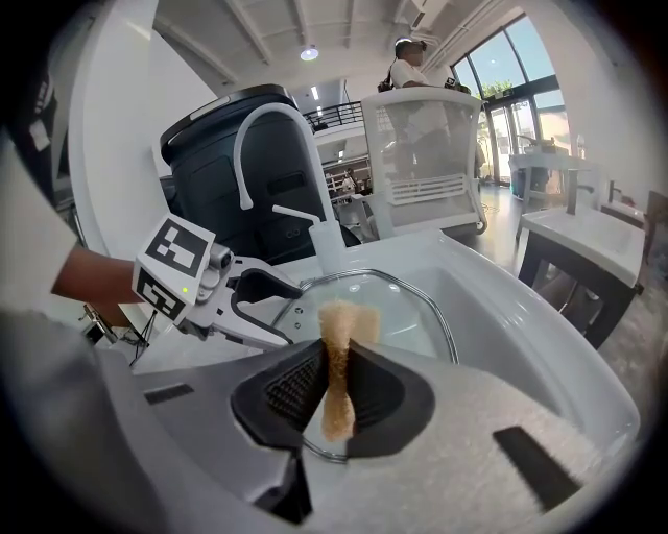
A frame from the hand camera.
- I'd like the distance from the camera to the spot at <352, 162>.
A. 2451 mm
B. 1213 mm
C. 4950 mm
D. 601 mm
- C
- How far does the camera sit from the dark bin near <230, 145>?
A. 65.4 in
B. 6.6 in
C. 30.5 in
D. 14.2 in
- D
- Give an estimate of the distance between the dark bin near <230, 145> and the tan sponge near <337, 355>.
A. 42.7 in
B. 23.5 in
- B
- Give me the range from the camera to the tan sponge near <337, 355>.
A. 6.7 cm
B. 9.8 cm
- B
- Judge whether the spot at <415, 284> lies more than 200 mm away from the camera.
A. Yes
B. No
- A
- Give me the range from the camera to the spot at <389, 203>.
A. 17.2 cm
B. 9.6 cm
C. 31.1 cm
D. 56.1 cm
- D
